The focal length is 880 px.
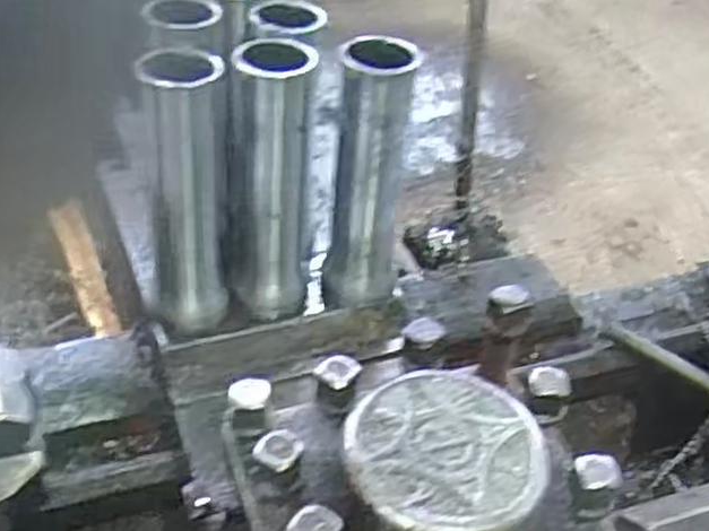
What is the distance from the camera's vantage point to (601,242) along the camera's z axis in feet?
7.193

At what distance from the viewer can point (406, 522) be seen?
0.333m

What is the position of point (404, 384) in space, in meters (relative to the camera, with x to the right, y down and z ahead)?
(0.021, 0.051, 0.380)

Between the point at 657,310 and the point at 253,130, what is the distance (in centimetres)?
43.7

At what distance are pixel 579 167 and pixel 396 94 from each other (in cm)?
192.6

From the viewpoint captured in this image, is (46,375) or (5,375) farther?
(46,375)

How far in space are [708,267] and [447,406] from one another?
546 mm

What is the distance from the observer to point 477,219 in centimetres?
81.1

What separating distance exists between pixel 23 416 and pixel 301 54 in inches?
10.52

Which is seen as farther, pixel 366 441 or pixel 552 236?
pixel 552 236

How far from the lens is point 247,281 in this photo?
624 mm

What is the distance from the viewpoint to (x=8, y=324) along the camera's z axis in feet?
5.444

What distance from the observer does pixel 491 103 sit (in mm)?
2446

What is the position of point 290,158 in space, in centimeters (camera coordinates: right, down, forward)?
(-4.2, -6.9, 57.3)

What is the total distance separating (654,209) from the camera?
2.263 metres

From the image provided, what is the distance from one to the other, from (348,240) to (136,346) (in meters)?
0.185

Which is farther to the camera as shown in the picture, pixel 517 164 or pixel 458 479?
pixel 517 164

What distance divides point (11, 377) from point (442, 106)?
7.600 ft

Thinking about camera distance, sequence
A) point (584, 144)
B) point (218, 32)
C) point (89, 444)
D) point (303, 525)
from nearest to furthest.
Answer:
point (303, 525) → point (218, 32) → point (89, 444) → point (584, 144)

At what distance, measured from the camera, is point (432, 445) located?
1.177 feet

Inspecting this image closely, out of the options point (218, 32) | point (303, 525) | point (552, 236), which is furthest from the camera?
point (552, 236)

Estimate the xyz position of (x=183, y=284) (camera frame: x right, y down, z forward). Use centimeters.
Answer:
(-11.8, 1.3, 60.7)

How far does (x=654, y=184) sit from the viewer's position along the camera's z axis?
233.0 centimetres
